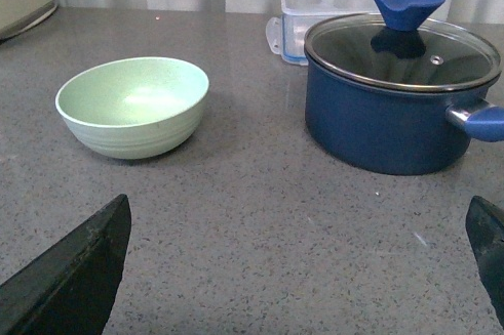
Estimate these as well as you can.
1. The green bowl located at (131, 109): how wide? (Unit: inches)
4.8 inches
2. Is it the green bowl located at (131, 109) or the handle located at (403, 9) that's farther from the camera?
the green bowl
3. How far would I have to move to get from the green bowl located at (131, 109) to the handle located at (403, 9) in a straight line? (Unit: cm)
27.3 centimeters
